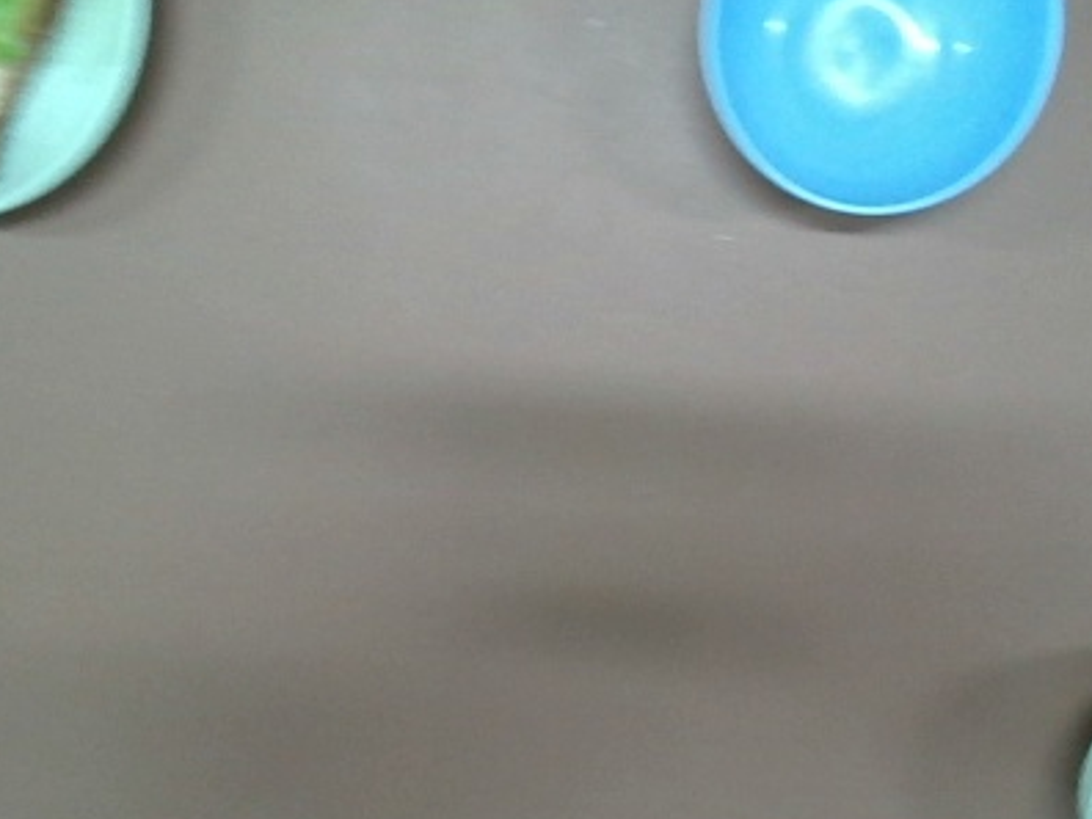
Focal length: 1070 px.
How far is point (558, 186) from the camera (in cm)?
46.6
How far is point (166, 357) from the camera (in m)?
0.49
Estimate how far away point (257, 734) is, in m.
0.53
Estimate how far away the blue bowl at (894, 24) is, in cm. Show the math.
Physical size ≈ 13.9 cm
Endpoints: (701, 24), (1063, 24)
Size in the image = 1063 − 701 = 362 px
Distance from the camera = focal length × physical size / size in the image = 1070 × 13.9 / 362 = 41.1 cm
